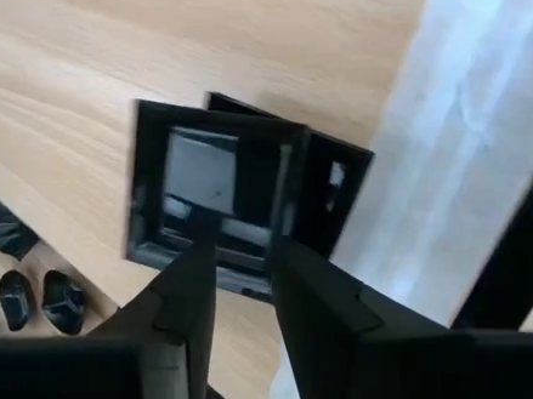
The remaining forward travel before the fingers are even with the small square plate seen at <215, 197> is 24 mm.
